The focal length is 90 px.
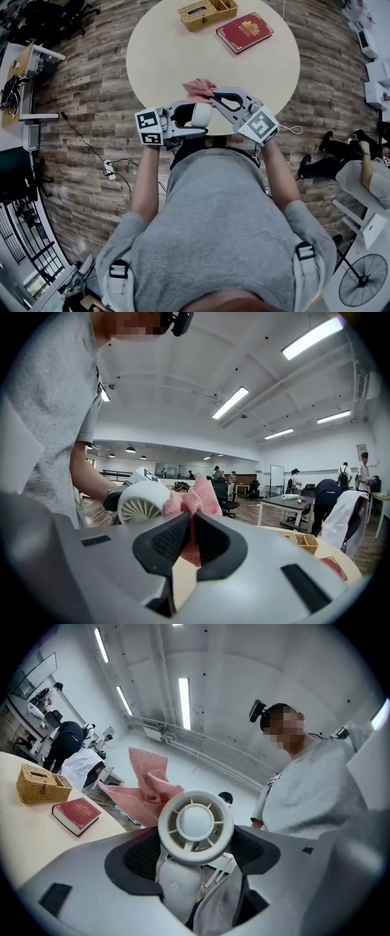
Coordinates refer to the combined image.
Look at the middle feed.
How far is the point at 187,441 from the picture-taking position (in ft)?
11.345

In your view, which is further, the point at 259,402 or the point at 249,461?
the point at 249,461

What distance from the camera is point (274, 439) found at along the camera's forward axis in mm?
3690

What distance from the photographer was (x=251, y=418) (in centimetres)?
304.7

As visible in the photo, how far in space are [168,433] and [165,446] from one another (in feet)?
1.736

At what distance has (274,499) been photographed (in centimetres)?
142.3

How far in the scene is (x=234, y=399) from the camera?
1674 mm

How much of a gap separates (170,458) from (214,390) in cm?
358.8

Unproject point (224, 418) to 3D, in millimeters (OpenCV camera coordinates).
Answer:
(1257, -2019, 3475)

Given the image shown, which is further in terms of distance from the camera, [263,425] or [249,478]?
[249,478]

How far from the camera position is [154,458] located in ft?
14.741

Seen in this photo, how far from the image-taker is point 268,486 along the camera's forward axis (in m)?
3.769

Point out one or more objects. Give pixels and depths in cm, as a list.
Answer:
- cloth [198, 493]: 12.7 cm

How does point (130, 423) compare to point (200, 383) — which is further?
point (130, 423)

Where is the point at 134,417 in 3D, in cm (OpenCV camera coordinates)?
(-225.4, -186.7, 285.3)

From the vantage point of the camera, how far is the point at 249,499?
424.4 centimetres

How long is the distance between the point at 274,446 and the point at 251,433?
4.748ft

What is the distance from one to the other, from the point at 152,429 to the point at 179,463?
219.4 cm
